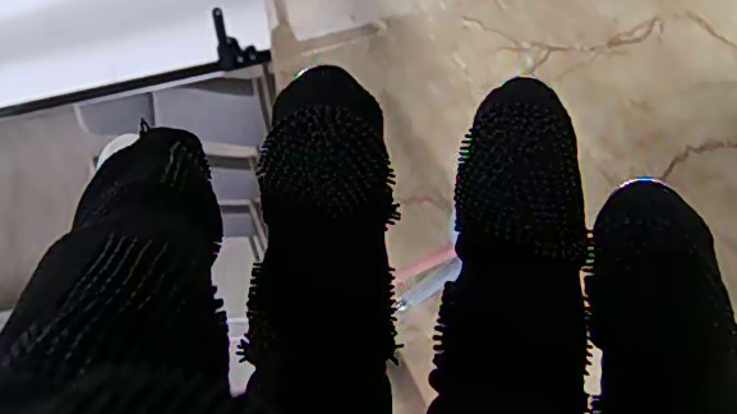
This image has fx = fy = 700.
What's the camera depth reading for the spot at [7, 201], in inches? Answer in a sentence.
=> The camera sees the spot at [7, 201] at a depth of 34.1 inches.
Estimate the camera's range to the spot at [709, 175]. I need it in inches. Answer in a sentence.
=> The spot at [709, 175] has a depth from the camera of 8.8 inches.
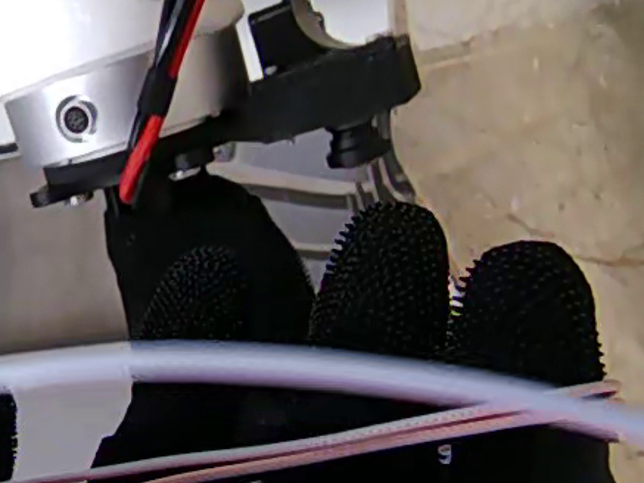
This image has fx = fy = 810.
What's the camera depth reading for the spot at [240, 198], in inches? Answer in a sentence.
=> The camera sees the spot at [240, 198] at a depth of 9.6 inches.
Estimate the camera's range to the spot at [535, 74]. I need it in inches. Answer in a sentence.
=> The spot at [535, 74] has a depth from the camera of 22.1 inches.
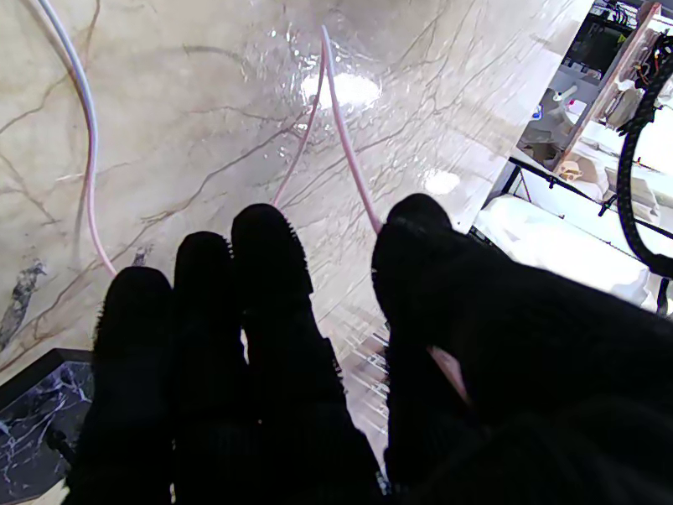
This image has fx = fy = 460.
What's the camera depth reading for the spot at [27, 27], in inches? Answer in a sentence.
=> The camera sees the spot at [27, 27] at a depth of 5.1 inches.
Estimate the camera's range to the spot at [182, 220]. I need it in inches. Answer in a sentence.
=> The spot at [182, 220] has a depth from the camera of 9.1 inches.
